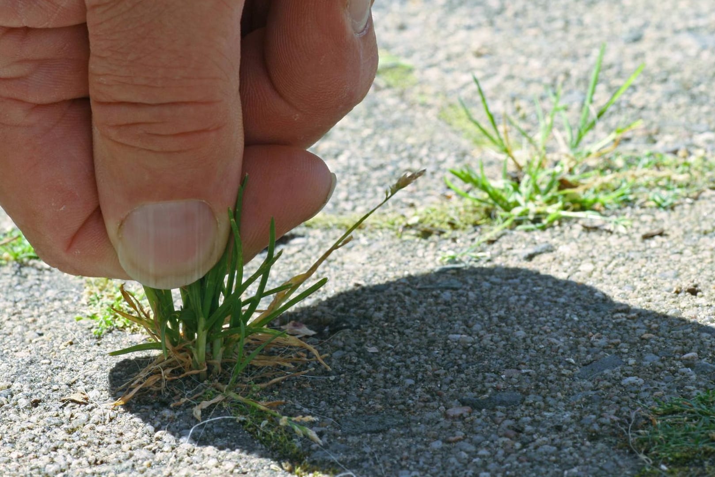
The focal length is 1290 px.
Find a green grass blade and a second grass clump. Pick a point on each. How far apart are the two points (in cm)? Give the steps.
Green grass blade: at (588, 99), depth ≈ 30.0 cm
Second grass clump: at (547, 162), depth ≈ 31.0 cm
Gap in the image plane ≈ 1.7 cm
Depth gap = 31.0 - 30.0 = 1.0 cm
Distance = √(gap in the image plane² + depth gap²) = √(1.7² + 1.0²) = 2.0 cm
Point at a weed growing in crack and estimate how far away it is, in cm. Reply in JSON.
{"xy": [230, 327], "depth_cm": 22.4}
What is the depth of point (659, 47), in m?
0.373
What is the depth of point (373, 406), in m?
0.219
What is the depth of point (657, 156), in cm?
30.8
